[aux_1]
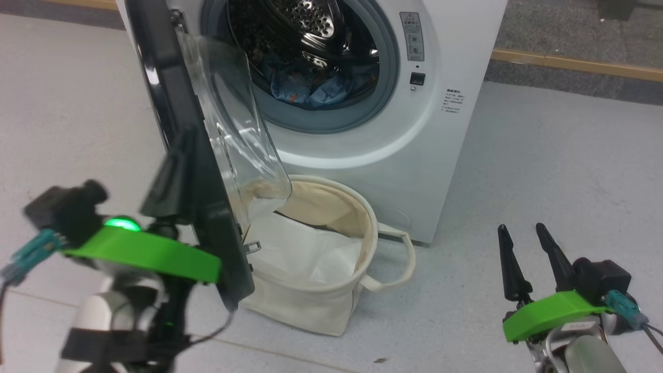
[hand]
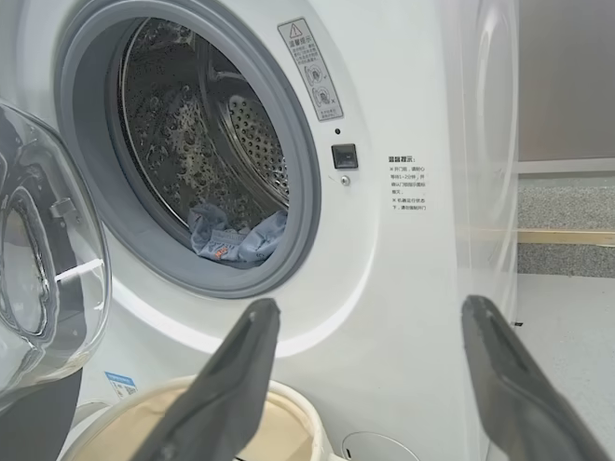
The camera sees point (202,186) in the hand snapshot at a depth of 0.689 metres.
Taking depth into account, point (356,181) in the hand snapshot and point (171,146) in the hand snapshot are 0.343 metres apart.
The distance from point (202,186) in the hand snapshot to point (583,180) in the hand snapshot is 0.942 metres.
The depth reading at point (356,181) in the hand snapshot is 0.417 metres.
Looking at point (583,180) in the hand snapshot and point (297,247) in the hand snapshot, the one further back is point (583,180) in the hand snapshot.
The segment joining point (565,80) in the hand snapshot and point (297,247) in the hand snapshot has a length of 0.932 metres.
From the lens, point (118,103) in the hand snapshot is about 0.598 metres away.
